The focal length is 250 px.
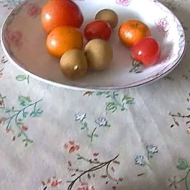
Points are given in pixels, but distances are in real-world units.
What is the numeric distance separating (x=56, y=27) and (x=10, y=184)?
15.2cm

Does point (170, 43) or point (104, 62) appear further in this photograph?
point (170, 43)

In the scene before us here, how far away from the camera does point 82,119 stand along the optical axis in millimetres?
213

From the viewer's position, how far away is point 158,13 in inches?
10.99

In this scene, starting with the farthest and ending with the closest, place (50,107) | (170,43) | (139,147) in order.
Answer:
1. (170,43)
2. (50,107)
3. (139,147)

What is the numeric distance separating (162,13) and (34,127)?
18.9 cm

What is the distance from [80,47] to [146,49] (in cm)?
6.0

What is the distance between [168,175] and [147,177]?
17mm

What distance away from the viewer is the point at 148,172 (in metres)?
0.184

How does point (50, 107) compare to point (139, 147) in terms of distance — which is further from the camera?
point (50, 107)

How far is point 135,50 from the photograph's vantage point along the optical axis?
0.233 m

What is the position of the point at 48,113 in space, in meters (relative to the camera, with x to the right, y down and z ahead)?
(-0.040, 0.016, 0.215)

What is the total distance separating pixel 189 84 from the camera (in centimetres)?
24.4

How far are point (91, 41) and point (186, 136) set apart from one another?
11.9cm

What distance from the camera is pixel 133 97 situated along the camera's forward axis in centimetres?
23.1

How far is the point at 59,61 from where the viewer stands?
0.785ft

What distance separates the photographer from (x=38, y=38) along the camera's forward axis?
0.856ft

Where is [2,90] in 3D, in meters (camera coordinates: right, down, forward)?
(-0.086, -0.006, 0.226)

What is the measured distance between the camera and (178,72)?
254mm

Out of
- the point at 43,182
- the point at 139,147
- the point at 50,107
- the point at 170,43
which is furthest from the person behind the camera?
the point at 170,43

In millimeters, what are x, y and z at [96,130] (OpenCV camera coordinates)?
(1, 29, 207)

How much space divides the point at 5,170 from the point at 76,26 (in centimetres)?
15.4

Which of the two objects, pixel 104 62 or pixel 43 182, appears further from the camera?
pixel 104 62
